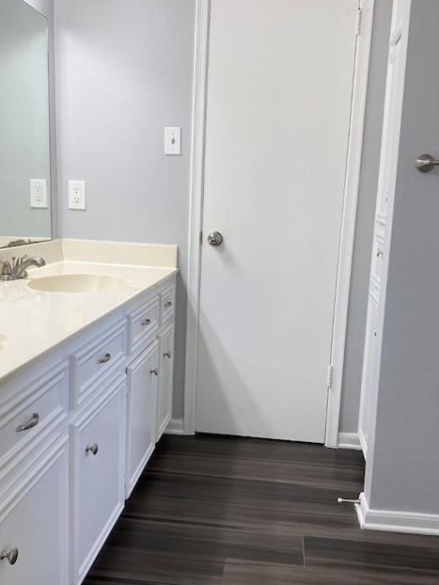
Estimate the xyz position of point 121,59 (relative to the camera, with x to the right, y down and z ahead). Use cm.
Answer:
(-43, -102, 267)

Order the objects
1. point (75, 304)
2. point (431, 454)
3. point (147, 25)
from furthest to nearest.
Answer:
point (147, 25) > point (431, 454) > point (75, 304)

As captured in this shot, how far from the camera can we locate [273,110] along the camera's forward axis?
264 centimetres

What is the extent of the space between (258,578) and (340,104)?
1.90 metres

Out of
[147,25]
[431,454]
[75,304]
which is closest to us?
[75,304]

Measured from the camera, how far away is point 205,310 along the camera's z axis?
280cm

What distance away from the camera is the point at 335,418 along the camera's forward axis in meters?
2.80

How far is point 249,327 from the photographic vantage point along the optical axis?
2.78 metres

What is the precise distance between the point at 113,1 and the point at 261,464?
6.92 ft

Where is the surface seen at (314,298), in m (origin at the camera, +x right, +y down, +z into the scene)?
(0.43, 0.03, 2.73)

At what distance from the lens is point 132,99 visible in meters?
2.69

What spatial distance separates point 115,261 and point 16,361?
1671 mm

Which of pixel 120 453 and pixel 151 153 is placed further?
pixel 151 153

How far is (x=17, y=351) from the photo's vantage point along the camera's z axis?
1.22 meters

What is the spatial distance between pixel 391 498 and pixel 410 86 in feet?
4.58

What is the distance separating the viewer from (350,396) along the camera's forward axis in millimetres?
2783

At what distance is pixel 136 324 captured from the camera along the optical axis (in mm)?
2088

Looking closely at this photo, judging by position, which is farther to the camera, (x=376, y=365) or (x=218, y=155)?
(x=218, y=155)

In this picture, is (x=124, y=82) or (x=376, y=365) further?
(x=124, y=82)

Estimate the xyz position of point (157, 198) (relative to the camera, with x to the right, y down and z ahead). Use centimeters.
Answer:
(-28, -43, 275)

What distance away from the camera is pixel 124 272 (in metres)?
2.60

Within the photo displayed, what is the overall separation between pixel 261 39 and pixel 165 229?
2.97ft

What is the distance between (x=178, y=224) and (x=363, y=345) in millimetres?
1013
